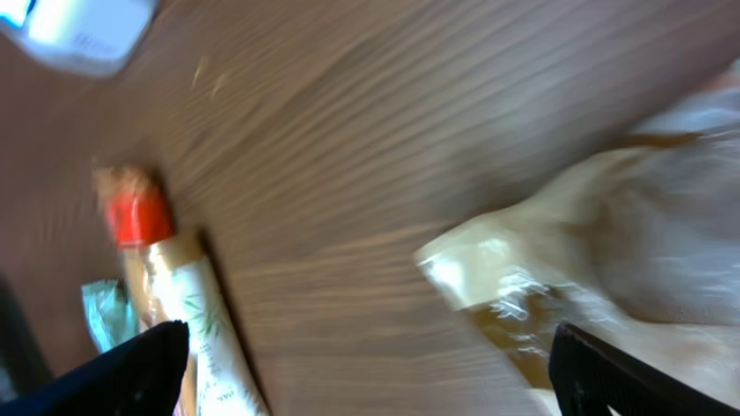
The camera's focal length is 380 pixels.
Is the spot at x=116, y=370 set back farther from the camera than the spot at x=660, y=299? Return a boolean.

False

Tell me the distance from the camera to the spot at x=386, y=383. Measure in cm. Roughly is fine. Say it as you would aloud.

Twenty-eight centimetres

Which is closer to the camera if you compare the spot at x=45, y=275 and the spot at x=267, y=24?

The spot at x=267, y=24

Let me know the depth of the spot at x=137, y=177. Measure in cm. Roughly is fine. Say it as you would aloud.

Thirty-three centimetres

Report the point-to-point distance between the spot at x=386, y=383 and the spot at x=116, y=370. Measure in cm. Roughly is fine. Say it as you would aloud.

Twenty-five centimetres

What is the Euclidean distance between the spot at x=660, y=299 and the spot at x=637, y=387? Measure in cm. Roughly is fine. Say it as you would aloud.

Seventeen centimetres

Find the depth of the spot at x=637, y=387. Measure in cm. Roughly is fine. Say it as you would aloud.

Six centimetres

In the actual world, the spot at x=267, y=24 is how far from the spot at x=45, y=275? Measure in cm. Roughly is fine. Say it as you would aloud.

Forty-nine centimetres

